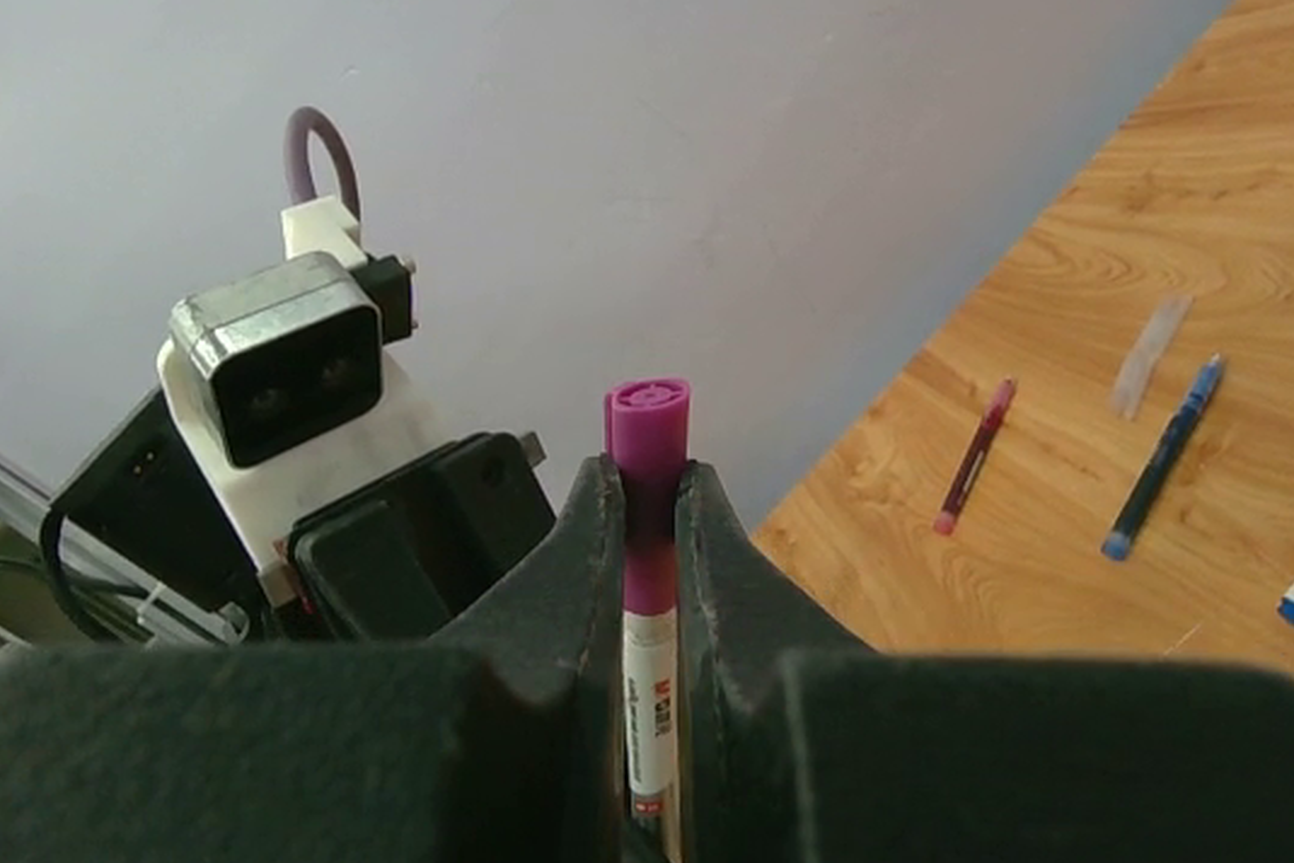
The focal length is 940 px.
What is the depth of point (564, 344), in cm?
77.5
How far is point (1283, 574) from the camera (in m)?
0.36
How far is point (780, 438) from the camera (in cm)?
81.3
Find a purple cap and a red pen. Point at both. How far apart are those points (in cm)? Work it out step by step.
Purple cap: at (651, 409), depth ~ 13.6 cm
Red pen: at (978, 448), depth ~ 57.9 cm
Gap in the image plane ~ 20.2 cm
Depth gap = 57.9 - 13.6 = 44.3 cm
Distance = sqrt(gap in the image plane**2 + depth gap**2) = sqrt(20.2**2 + 44.3**2) = 48.7 cm
